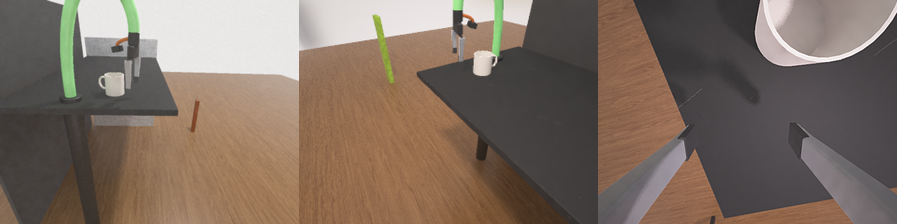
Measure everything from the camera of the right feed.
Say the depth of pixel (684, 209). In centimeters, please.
Approximately 144.1 cm.

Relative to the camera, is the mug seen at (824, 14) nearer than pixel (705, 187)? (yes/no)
Yes.

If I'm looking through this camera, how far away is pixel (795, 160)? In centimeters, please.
Approximately 23.6 cm.

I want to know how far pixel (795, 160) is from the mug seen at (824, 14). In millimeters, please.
Approximately 208 mm.

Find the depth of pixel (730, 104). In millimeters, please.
Approximately 208 mm.

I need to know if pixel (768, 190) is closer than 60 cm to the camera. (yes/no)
Yes.

